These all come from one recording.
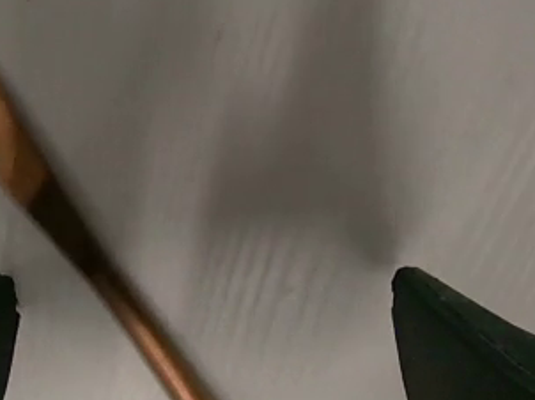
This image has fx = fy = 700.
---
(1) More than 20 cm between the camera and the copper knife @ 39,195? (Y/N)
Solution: N
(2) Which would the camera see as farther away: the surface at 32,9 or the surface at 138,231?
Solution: surface at 138,231
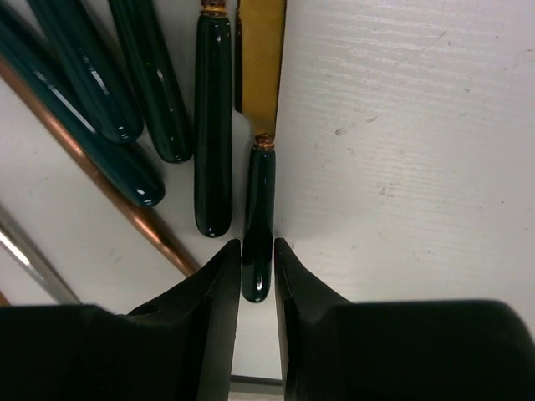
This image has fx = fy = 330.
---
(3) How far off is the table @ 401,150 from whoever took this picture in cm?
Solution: 12.8
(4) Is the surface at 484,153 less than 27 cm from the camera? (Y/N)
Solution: Y
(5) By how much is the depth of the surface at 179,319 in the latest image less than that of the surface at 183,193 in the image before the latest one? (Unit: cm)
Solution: 8.1
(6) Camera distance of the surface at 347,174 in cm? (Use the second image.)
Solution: 13.4
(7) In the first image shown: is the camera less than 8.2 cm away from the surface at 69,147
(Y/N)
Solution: N
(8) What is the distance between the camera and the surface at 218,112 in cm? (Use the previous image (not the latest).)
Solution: 13.8
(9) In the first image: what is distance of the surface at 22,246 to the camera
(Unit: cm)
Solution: 14.4
